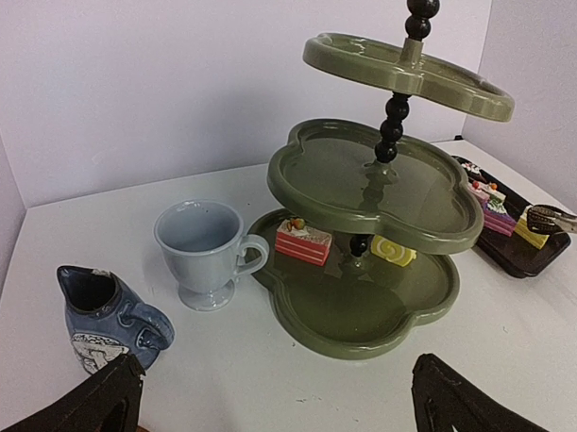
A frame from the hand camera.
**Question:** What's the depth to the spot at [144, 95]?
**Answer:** 18.1in

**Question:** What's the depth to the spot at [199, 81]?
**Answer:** 19.2in

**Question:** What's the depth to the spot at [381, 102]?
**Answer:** 26.5in

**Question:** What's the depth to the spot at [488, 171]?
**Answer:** 27.2in

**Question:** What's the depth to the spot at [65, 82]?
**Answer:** 15.2in

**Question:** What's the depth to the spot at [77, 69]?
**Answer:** 15.1in

